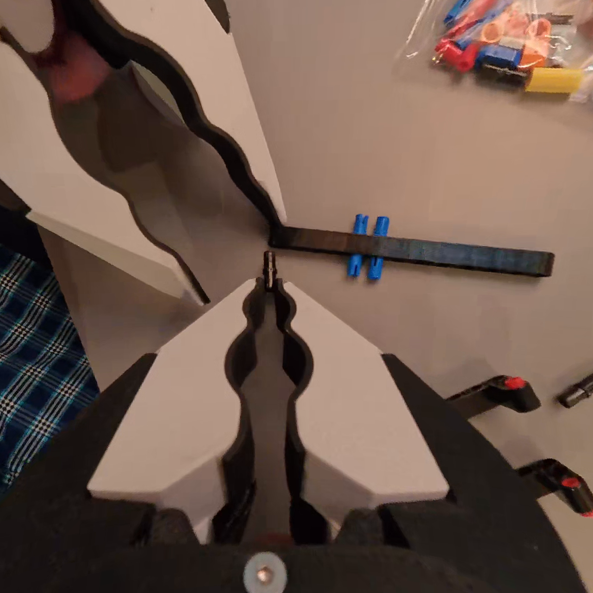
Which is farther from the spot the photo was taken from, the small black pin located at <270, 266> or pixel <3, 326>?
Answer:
pixel <3, 326>
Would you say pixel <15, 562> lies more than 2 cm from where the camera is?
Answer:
yes
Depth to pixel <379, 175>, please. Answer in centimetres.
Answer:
15.6 cm
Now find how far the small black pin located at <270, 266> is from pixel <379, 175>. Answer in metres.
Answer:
0.057 m
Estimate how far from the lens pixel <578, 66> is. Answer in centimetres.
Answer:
14.8 cm
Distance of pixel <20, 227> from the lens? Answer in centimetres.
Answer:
19.9 cm
